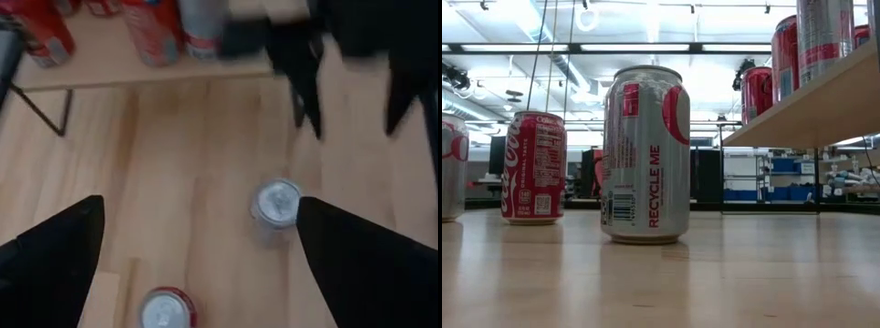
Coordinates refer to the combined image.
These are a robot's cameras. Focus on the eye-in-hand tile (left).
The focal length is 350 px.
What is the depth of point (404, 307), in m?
0.065
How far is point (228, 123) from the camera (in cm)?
57.1
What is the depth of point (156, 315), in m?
0.355
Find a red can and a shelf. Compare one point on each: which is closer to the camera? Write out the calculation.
Red can: at (168, 315), depth ≈ 35.4 cm
Shelf: at (96, 59), depth ≈ 48.4 cm
Compare the depths: 35.4 < 48.4
Answer: red can
